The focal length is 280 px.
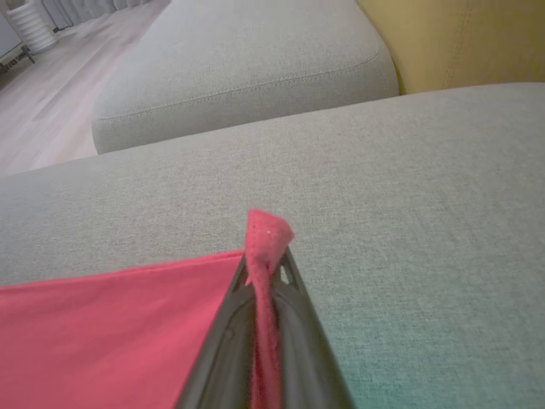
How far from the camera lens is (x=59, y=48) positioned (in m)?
2.54

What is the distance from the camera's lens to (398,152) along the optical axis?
23.0 centimetres

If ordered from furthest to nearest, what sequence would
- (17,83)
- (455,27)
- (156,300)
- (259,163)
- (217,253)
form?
(17,83)
(455,27)
(259,163)
(217,253)
(156,300)

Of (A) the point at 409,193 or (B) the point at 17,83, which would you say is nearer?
(A) the point at 409,193

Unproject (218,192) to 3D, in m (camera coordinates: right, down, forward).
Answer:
(-0.045, -0.010, 0.230)

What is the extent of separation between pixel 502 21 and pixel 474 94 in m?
0.12

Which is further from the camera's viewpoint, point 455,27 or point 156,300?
point 455,27

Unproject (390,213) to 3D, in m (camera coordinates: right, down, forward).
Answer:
(0.078, 0.006, 0.187)

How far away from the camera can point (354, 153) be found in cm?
23.9

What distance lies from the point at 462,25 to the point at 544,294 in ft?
1.15

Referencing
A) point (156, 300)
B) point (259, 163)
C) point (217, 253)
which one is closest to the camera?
point (156, 300)

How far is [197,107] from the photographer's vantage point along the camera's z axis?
470mm

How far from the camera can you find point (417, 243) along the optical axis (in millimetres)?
168

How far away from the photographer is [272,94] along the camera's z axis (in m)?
0.46

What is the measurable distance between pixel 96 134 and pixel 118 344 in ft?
1.62

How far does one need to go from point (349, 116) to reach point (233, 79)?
0.816 feet

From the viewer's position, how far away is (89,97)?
4.975 feet

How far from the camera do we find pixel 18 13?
2379mm

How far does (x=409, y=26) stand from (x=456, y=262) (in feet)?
1.39

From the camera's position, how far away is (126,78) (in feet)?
1.75

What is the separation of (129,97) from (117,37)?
2.38 metres

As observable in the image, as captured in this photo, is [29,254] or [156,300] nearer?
[156,300]

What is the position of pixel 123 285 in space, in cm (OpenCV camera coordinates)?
(-8.8, 4.8, 15.8)
